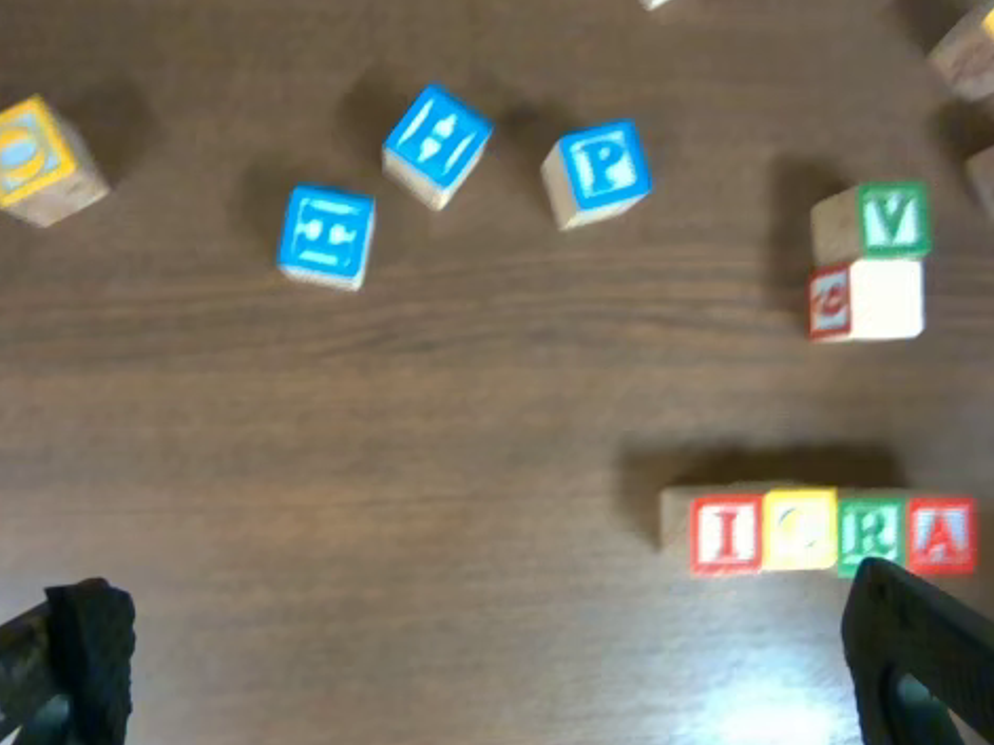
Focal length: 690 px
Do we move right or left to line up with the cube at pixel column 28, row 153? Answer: Going by the photo, left.
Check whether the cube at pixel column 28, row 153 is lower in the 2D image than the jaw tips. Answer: No.
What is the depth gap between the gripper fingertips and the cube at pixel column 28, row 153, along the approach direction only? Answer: 18.4 centimetres more.
